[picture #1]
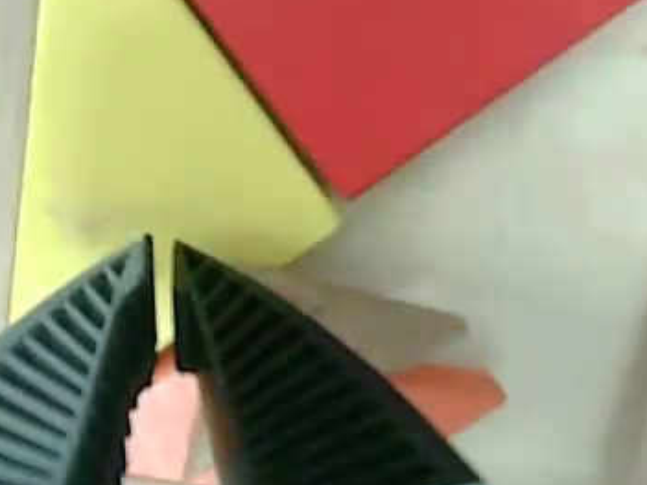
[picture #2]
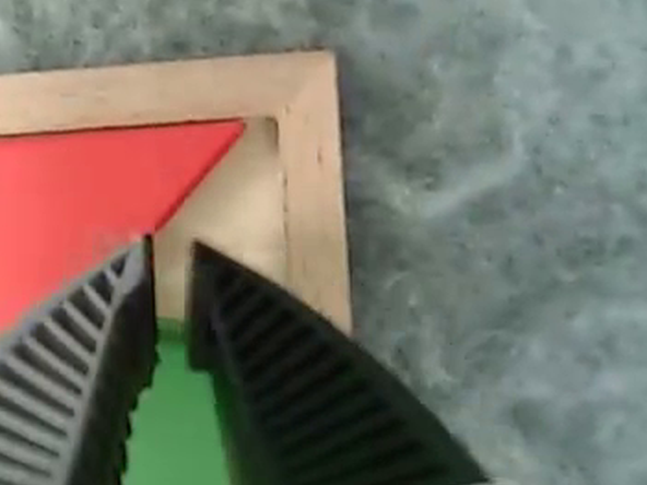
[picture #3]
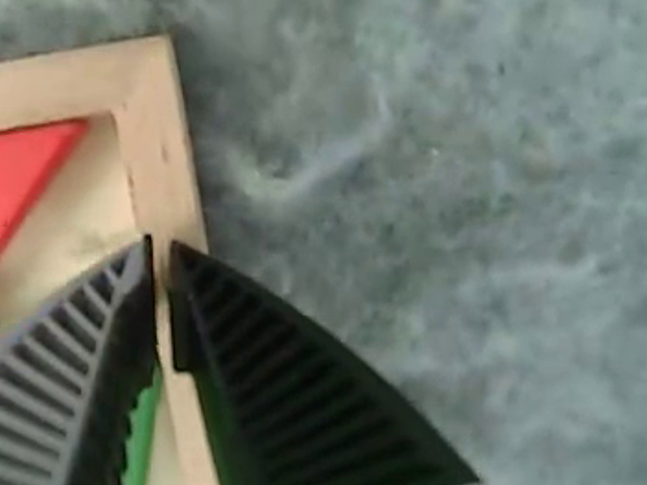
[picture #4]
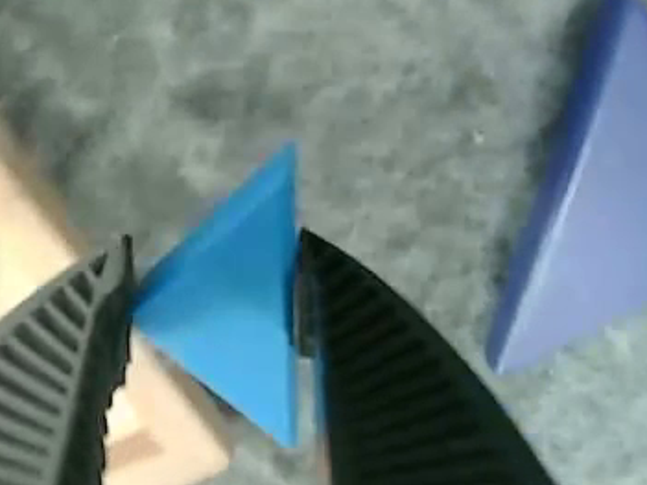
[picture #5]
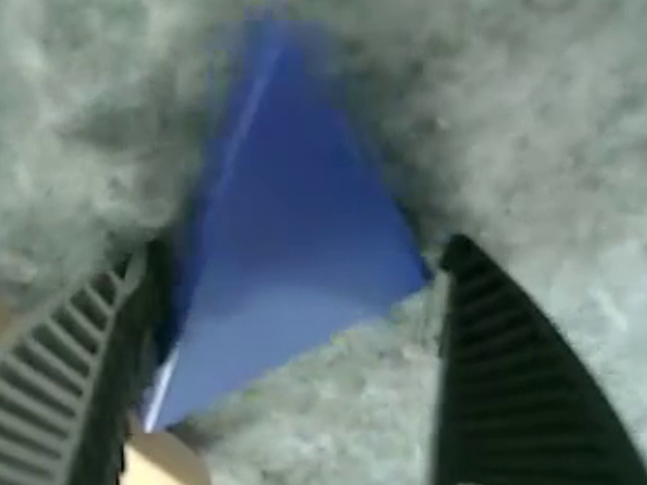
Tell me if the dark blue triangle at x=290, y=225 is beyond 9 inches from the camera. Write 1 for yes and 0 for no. 0
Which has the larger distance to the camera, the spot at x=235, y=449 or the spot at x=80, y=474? The spot at x=235, y=449.
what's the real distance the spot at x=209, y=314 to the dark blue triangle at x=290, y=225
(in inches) Roughly 0.7 inches.
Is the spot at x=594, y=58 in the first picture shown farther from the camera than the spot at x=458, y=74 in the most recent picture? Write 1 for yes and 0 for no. 1
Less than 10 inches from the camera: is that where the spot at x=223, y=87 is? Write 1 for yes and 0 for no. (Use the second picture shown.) 1
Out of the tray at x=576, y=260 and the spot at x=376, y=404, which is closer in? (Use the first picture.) The spot at x=376, y=404.
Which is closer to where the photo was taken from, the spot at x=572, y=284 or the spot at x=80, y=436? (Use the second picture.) The spot at x=80, y=436.
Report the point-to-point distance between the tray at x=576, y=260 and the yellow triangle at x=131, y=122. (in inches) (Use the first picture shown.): Roughly 2.9 inches.
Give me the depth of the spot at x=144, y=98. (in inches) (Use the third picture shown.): Roughly 4.5 inches.
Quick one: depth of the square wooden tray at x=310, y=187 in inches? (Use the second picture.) Roughly 5.2 inches.
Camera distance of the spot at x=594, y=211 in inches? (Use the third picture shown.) Roughly 5.2 inches.
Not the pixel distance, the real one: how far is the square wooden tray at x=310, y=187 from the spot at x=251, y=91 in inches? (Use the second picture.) Roughly 0.7 inches.
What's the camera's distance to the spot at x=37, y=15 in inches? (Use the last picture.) Roughly 3.5 inches.
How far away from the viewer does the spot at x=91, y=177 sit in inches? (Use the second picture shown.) Roughly 5.0 inches.
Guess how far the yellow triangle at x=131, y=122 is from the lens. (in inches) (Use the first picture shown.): Roughly 4.8 inches.
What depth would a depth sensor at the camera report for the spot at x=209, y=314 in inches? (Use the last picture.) Roughly 4.5 inches.
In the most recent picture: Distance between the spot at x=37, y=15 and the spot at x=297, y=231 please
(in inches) Roughly 1.6 inches.
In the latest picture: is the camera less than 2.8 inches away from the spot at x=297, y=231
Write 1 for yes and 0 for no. 0
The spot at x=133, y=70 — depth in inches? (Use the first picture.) Roughly 4.7 inches.
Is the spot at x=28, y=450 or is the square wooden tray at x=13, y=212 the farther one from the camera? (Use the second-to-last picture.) The square wooden tray at x=13, y=212.
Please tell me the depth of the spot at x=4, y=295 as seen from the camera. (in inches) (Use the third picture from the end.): Roughly 4.9 inches.
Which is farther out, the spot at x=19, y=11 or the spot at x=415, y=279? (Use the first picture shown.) The spot at x=415, y=279.
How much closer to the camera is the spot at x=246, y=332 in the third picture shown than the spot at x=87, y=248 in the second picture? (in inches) 0.9 inches.
